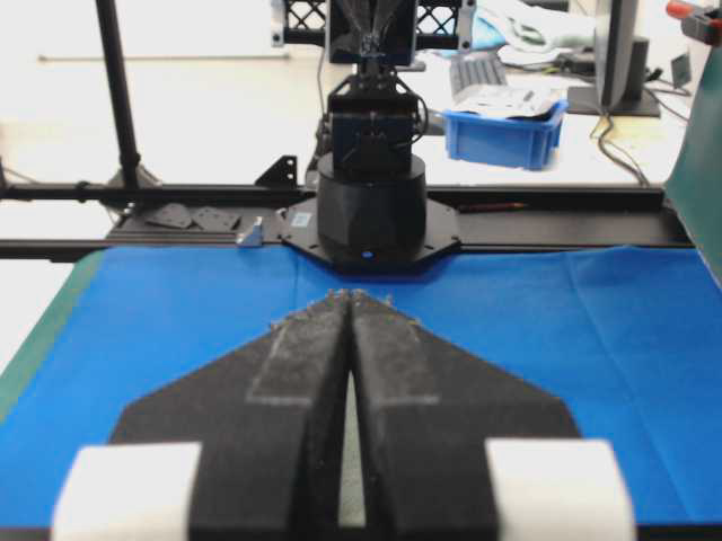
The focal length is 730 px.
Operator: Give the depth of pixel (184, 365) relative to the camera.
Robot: 22.9 inches.
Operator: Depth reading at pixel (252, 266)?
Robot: 28.4 inches.
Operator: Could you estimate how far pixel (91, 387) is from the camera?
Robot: 21.7 inches.
